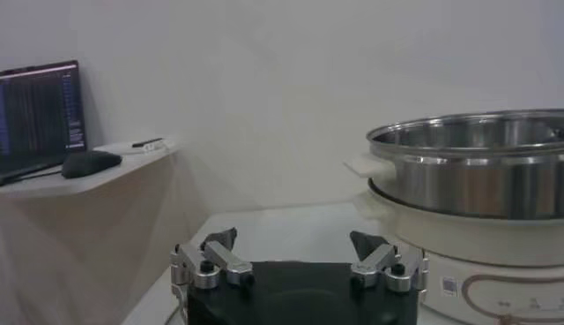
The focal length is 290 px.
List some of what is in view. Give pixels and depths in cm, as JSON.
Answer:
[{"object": "steel pot", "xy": [475, 177], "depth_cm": 29.6}]

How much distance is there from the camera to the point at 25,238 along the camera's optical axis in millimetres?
895

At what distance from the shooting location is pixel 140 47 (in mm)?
734

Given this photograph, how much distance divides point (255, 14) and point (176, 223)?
59.6cm

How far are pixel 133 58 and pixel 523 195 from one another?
0.831 metres

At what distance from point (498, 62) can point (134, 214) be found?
991 millimetres

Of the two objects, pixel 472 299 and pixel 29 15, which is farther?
pixel 29 15

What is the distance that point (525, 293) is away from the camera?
30.8cm

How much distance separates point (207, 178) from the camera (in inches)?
31.27

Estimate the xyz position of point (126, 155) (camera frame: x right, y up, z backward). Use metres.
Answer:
(-0.363, 0.018, -0.668)

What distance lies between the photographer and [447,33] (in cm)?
63.4

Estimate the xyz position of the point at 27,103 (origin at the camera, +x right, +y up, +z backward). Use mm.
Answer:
(-690, 161, -775)

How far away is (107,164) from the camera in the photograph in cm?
56.3

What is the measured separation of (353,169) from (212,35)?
52.3 centimetres

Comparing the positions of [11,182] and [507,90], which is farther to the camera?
[507,90]

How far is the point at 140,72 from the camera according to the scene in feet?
2.458

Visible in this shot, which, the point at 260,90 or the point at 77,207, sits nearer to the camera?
the point at 260,90

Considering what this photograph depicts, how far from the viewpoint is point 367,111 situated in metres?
0.701
